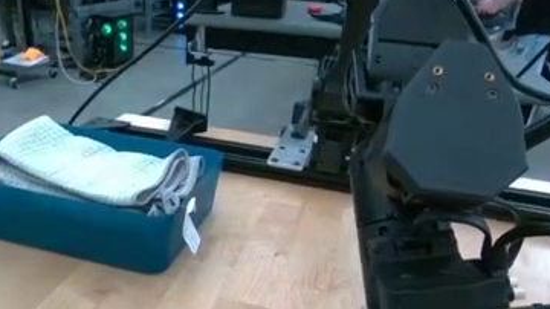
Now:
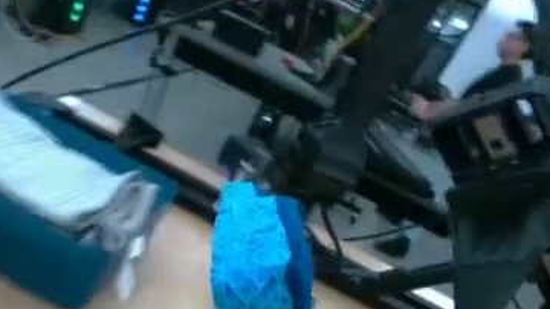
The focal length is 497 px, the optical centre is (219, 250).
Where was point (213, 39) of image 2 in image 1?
[235, 17]
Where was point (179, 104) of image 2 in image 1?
[237, 91]
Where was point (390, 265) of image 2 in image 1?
hidden
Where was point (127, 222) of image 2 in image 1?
[180, 190]
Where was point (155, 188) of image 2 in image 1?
[197, 159]
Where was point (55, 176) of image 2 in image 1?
[116, 173]
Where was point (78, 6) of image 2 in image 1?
[123, 36]
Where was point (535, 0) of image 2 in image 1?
out of view
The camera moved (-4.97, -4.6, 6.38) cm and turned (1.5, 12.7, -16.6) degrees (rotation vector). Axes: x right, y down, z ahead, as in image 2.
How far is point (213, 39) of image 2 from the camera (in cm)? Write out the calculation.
In image 1: (235, 17)
Lens distortion: small
With the camera's turn undone = (235, 17) rotated by (-1.5, -12.7, 16.6) degrees = (190, 30)
Shift in x = 190 − 213 = -23 px
Pixels from centre = 190 − 219 = -29 px
Depth = (focal length × move right − pixels from centre × move ahead) / shift = (497 × (-4.97) − (-29) × 6.38) / (-23) = (-2470.09 − (-185.02)) / (-23) = -2285.07 / (-23) = 99.4 cm
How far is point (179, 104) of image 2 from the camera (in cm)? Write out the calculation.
In image 1: (237, 91)
Lens distortion: small
With the camera's turn undone = (237, 91) rotated by (-1.5, -12.7, 16.6) degrees = (171, 100)
Shift in x = 171 − 179 = -8 px, too small to triangulate
Estimated depth ≈ 359.8 cm
